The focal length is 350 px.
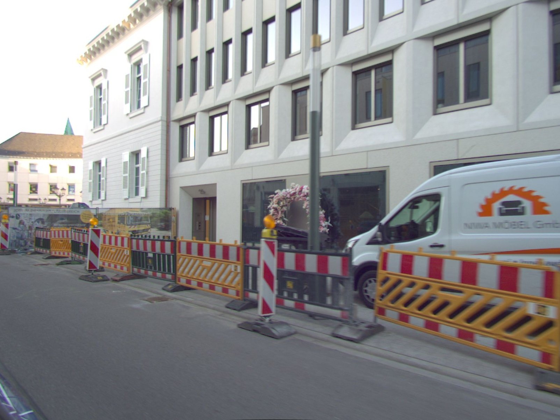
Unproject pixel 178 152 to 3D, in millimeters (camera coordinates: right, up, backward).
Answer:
(-5397, 2991, -18497)

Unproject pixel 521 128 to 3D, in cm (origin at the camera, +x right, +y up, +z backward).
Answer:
(568, 187, -831)

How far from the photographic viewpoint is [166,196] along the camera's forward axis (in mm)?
18456

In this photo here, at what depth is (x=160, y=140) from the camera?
18.5 metres

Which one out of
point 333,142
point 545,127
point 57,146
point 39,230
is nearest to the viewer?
point 545,127

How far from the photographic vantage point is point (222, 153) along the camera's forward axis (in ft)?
53.2

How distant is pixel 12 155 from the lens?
62.2 m

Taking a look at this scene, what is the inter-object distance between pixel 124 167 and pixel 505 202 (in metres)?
20.5

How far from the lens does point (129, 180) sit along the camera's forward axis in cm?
2077

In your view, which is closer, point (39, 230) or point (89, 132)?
point (39, 230)

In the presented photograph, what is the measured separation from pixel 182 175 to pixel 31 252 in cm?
739

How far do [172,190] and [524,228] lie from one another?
16.4m

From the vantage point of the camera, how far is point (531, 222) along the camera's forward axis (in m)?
4.71

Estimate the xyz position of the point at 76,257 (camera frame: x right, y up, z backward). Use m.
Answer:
(-6.64, -1.49, -11.26)

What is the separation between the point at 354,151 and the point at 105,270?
27.8ft

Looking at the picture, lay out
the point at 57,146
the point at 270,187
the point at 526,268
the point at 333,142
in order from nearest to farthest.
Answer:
the point at 526,268 → the point at 333,142 → the point at 270,187 → the point at 57,146

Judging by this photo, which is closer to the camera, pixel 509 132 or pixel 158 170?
pixel 509 132

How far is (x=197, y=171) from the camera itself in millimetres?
16898

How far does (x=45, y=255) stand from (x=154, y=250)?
9.49m

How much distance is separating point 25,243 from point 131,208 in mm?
6051

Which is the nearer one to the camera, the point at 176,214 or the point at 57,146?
the point at 176,214

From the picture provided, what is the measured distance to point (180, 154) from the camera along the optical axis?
18.5 meters

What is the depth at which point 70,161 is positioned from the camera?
63.1 metres
